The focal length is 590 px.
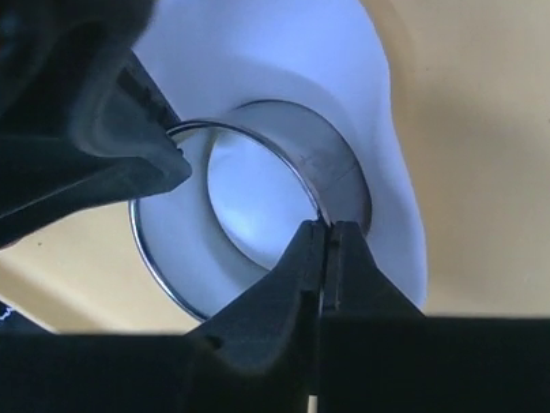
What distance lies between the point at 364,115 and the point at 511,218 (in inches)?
1.89

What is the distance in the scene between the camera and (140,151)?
126 mm

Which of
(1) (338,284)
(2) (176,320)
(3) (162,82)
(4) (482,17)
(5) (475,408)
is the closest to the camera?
(5) (475,408)

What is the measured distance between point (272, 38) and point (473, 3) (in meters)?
0.053

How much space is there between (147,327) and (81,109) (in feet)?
0.574

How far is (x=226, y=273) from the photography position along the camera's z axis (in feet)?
0.590

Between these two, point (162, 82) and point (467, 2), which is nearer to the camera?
point (467, 2)

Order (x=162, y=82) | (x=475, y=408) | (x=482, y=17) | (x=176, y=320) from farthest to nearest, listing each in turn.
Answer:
(x=176, y=320) > (x=162, y=82) > (x=482, y=17) > (x=475, y=408)

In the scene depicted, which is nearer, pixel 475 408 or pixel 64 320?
pixel 475 408

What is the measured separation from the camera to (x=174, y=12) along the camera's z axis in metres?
0.166

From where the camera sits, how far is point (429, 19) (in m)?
0.143

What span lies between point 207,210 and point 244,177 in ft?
0.056

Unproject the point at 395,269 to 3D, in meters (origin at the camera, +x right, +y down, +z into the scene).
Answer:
(0.034, 0.018, 0.165)

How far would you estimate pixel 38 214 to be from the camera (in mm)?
137

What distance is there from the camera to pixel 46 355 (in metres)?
0.036

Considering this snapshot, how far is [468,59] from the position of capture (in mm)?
141

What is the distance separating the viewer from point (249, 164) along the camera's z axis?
0.169 m

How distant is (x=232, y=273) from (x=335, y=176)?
0.047 m

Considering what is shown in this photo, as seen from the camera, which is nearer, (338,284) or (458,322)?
(458,322)

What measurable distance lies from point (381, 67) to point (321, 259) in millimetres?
59

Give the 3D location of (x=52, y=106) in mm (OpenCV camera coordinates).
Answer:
(-27, -12, 75)

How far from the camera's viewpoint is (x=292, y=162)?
5.64 inches

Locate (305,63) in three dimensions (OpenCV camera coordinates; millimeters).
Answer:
(8, -38, 156)
